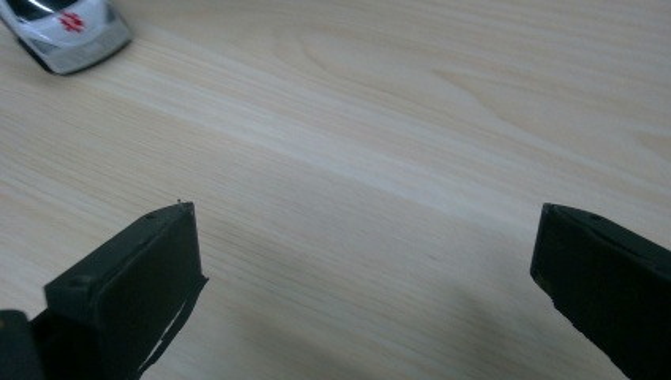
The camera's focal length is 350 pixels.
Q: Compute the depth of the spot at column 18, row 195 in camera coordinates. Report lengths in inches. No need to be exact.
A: 5 in
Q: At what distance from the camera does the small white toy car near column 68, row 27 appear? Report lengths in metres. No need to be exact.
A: 0.15 m
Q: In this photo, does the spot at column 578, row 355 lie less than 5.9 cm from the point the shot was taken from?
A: no
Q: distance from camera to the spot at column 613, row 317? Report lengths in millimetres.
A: 66 mm
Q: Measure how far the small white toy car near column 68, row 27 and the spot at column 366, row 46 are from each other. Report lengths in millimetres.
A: 133 mm
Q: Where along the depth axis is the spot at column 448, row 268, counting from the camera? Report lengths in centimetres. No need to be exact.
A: 12 cm
